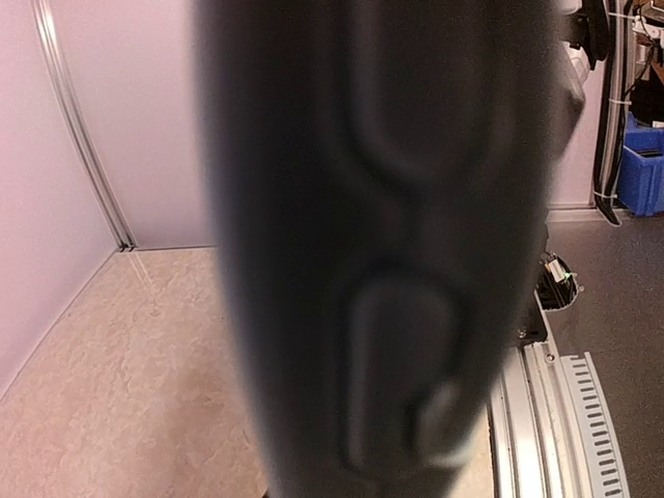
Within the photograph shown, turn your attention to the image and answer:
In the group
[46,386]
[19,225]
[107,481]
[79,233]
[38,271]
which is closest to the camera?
[107,481]

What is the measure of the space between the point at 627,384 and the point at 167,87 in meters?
0.807

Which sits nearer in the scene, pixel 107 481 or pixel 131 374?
pixel 107 481

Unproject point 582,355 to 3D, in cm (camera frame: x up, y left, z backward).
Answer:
(-12.0, -28.3, -33.7)

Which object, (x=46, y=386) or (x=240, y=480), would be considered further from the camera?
(x=46, y=386)

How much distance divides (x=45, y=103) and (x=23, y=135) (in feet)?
0.292

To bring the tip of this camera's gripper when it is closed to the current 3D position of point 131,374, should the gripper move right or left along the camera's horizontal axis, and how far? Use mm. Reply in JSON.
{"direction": "left", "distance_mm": 277}

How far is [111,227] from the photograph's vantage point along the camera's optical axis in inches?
29.42

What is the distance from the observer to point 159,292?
0.575 meters

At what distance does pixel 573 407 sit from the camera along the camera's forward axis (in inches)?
11.48

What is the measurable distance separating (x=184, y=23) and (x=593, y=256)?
75.4 centimetres

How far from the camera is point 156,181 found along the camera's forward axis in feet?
2.267

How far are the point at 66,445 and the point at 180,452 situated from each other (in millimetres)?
177

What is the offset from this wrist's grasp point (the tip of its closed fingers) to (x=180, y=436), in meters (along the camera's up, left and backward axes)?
(-0.156, 0.171, -0.251)

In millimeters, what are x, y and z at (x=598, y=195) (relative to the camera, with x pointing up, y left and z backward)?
(98, -482, -541)

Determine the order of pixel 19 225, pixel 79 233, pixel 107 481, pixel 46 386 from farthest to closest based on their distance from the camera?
pixel 79 233 > pixel 19 225 > pixel 46 386 > pixel 107 481

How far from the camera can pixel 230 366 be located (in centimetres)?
42.4

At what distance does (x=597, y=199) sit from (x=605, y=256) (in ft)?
0.496

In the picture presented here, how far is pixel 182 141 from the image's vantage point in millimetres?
632

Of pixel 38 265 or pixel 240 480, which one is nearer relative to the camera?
pixel 240 480

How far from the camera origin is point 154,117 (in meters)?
0.608

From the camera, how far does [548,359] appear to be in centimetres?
34.5

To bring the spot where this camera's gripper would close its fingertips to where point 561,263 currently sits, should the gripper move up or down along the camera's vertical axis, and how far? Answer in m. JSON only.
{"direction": "up", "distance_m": 0.031}

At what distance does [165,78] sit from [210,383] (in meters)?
0.515

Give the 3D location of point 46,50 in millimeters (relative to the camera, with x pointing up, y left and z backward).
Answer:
(407, 586, -507)

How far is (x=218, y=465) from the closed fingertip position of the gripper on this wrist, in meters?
0.300

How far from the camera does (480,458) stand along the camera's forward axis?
0.920 ft
